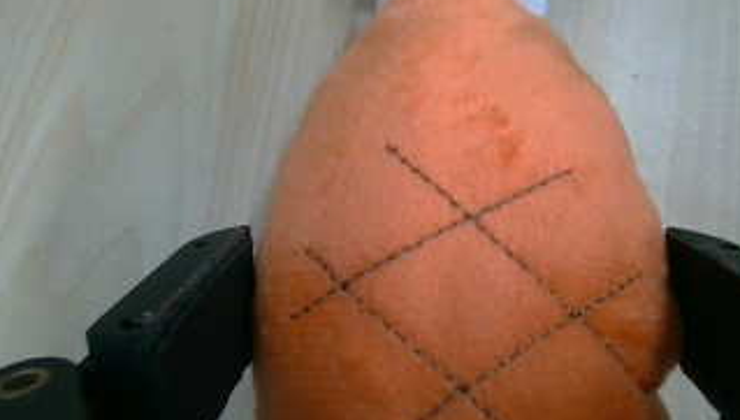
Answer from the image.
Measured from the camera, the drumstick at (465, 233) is 7 centimeters away.
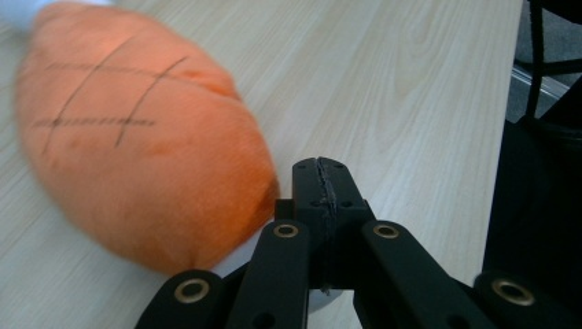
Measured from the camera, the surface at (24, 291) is 11 centimeters away.
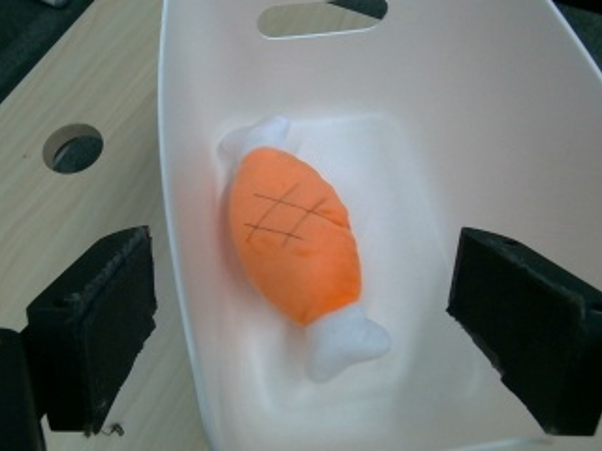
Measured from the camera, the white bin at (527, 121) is 23 centimeters away.
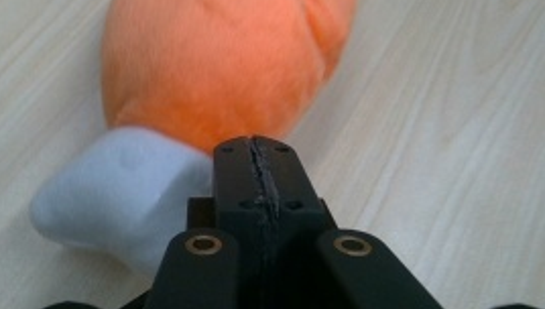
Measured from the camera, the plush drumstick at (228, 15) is 12 centimeters away.
